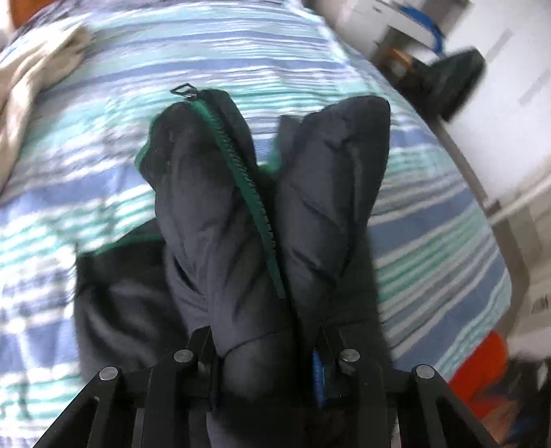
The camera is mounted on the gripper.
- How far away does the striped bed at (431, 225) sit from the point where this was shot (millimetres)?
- Approx. 457 mm.
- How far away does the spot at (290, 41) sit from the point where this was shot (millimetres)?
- Approx. 705 mm.
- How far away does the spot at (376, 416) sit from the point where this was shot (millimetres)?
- Approx. 45 mm.
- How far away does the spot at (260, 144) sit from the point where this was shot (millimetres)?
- Approx. 433 mm.
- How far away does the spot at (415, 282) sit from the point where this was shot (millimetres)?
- Approx. 365 mm.
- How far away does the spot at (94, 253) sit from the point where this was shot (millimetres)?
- Approx. 242 mm.
